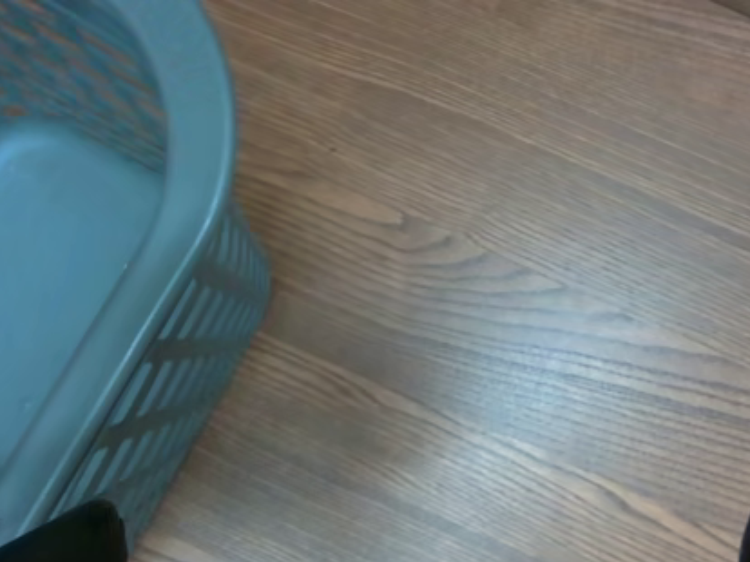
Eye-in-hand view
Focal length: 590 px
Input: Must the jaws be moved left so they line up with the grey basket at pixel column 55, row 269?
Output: yes
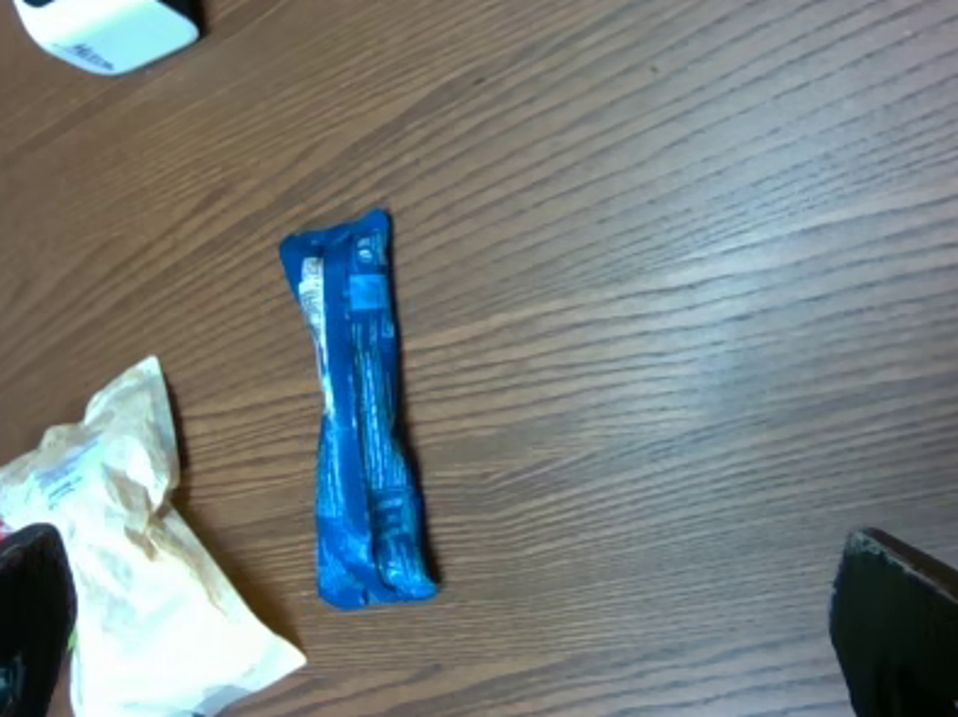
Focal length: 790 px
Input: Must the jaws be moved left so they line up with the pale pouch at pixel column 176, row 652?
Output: yes
